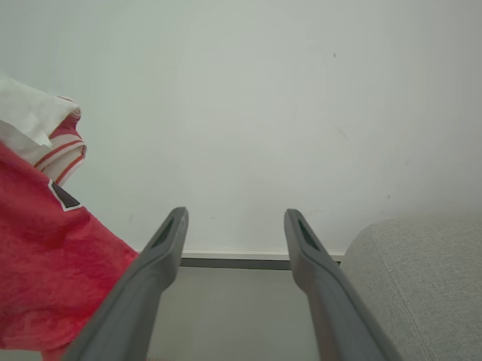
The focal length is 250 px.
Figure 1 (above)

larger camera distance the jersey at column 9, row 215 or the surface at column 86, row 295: surface at column 86, row 295
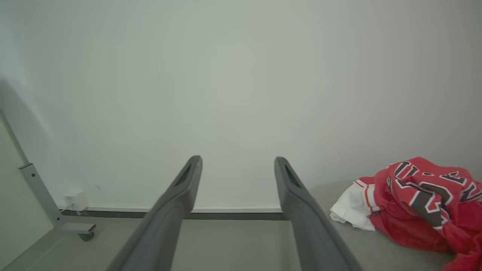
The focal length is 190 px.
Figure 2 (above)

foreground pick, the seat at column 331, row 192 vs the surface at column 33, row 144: seat at column 331, row 192
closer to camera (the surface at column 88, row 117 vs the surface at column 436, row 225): surface at column 436, row 225
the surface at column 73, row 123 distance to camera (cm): 73.1
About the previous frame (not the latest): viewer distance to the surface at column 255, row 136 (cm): 61.1
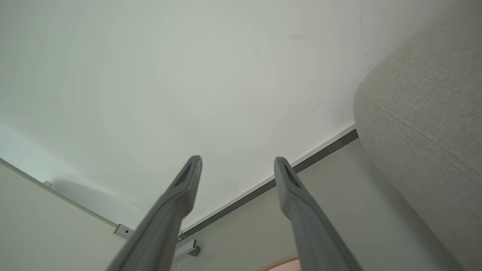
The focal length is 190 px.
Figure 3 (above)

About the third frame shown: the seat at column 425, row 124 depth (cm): 21.1
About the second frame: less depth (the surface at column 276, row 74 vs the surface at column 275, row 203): surface at column 276, row 74
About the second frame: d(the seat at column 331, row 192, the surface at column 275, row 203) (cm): 38.2
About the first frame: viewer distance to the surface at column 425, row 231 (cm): 34.2
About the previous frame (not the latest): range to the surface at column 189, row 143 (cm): 69.1
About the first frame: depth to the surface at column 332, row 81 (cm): 53.8
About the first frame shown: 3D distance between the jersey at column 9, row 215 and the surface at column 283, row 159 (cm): 52.8
